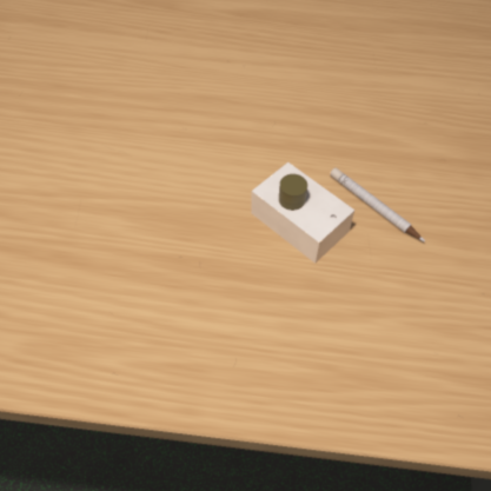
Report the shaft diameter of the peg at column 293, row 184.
0.032 meters
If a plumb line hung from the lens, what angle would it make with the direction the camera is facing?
34°
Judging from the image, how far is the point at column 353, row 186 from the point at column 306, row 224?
0.111 meters
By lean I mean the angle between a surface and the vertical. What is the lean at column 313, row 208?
90°
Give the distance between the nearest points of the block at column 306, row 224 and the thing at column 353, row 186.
0.046 meters
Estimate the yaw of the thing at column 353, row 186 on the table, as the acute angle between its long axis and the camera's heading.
44°
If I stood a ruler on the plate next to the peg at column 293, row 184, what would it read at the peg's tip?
0.027 meters
